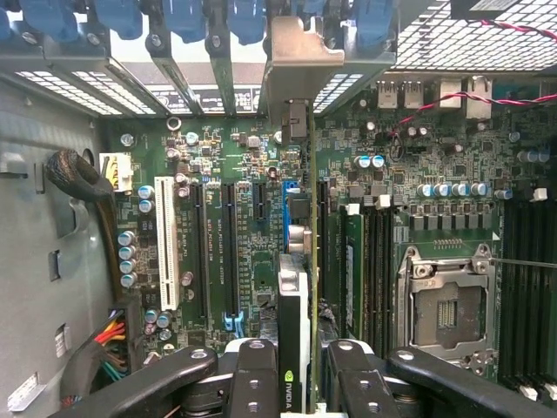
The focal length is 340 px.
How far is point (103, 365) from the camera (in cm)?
18.6
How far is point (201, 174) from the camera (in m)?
0.229
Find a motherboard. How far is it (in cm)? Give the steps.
Pixel: (412, 200)
Edge pixels: (117, 213), (504, 239)
Apparent size = sqrt((504 - 117)^2 + (239 - 213)^2) = 388 px
True size ≈ 27.6 cm
Depth = focal length * true size / apparent size = 340 * 27.6 / 388 = 24.2 cm
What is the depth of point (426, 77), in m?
0.209
